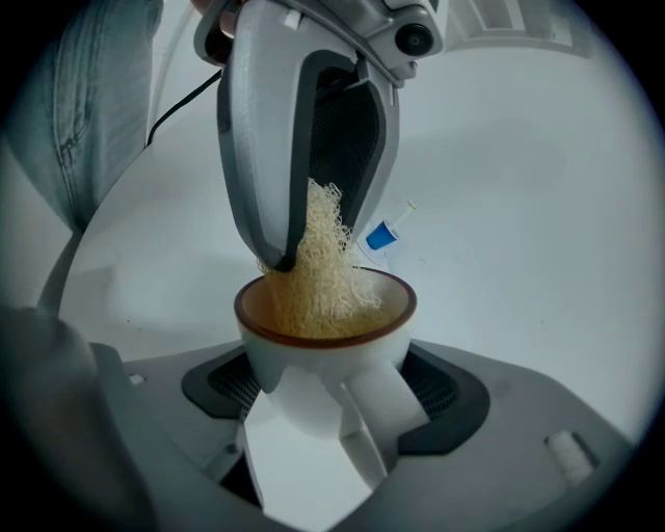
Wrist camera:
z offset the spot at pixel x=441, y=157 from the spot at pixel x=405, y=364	301 mm
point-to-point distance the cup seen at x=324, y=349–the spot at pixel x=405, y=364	51 mm
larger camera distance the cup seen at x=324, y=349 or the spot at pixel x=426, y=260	The spot at pixel x=426, y=260
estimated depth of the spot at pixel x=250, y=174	39 mm
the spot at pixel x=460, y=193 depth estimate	328 mm
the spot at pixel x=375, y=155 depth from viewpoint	70 mm
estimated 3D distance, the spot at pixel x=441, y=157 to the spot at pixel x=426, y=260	325 mm
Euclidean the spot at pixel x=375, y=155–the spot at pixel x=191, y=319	323 mm
